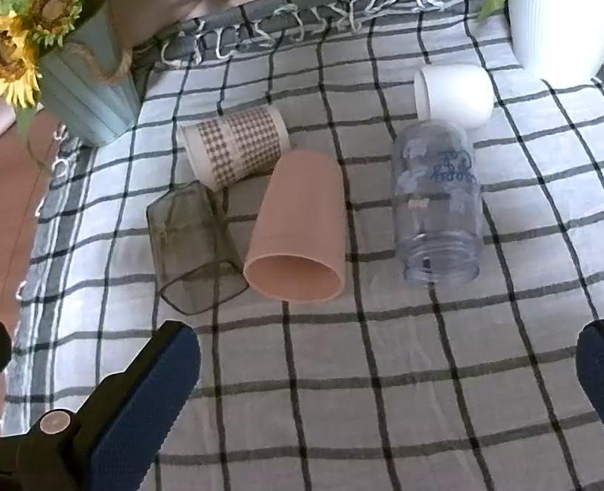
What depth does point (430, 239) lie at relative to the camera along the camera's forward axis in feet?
0.986

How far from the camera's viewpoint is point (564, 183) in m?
0.355

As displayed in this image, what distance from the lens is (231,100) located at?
1.680ft

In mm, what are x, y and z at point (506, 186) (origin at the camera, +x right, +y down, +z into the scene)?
(177, -49, 369)

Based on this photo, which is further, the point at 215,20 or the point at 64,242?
the point at 215,20

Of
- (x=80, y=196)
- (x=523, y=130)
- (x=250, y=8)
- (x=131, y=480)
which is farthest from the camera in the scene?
(x=250, y=8)

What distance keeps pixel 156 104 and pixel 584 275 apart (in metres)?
0.514

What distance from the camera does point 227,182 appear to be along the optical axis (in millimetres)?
421

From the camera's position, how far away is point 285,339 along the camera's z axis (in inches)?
13.81

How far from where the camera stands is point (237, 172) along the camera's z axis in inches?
16.43

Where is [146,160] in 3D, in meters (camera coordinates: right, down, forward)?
(-0.179, -0.090, 0.497)

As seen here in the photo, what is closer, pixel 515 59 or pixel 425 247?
pixel 425 247

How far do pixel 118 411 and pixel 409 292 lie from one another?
0.952 ft

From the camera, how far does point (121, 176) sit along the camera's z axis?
49.5 cm

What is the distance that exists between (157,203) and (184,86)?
240mm

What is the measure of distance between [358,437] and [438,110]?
27.2cm

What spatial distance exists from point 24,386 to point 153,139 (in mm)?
310

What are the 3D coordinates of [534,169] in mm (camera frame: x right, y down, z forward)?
(207, -65, 370)

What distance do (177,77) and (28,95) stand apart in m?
0.244

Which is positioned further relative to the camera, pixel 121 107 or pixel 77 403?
pixel 121 107

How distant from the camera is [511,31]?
43.4 centimetres

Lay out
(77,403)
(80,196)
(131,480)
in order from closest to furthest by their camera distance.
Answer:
1. (131,480)
2. (77,403)
3. (80,196)

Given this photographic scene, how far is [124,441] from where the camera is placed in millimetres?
80
